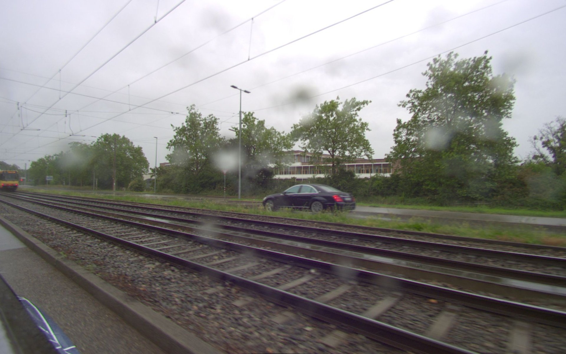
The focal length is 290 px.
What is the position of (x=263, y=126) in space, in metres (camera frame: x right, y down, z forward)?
(-2.01, -6.34, 38.97)

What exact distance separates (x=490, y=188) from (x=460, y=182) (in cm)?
234

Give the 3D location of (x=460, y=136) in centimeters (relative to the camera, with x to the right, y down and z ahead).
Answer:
(1577, -333, 2545)

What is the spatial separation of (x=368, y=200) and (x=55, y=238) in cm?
1097

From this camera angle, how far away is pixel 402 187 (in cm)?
2964

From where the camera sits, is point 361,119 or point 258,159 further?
point 258,159

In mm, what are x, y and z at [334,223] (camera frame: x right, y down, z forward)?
(1894, 1564, 9957)

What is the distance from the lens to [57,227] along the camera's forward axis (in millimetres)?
10245

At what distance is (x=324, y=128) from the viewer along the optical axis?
104 ft

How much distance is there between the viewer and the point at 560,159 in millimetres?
30586

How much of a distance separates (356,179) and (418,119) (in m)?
9.12

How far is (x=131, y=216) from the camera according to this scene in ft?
45.6

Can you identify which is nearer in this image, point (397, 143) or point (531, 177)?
point (531, 177)

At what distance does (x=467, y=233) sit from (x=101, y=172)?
263ft

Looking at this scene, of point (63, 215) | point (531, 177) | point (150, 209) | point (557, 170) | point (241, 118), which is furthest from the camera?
point (241, 118)

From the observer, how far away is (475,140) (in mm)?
24297

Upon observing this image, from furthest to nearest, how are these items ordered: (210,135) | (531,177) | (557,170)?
(210,135) → (557,170) → (531,177)

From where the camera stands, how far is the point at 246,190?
40638 millimetres

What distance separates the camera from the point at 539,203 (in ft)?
76.7

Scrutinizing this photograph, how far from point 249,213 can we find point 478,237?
865cm

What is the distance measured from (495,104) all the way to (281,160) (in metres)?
24.3

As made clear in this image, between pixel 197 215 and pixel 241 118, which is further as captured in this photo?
pixel 241 118

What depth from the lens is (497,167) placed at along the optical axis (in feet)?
83.9
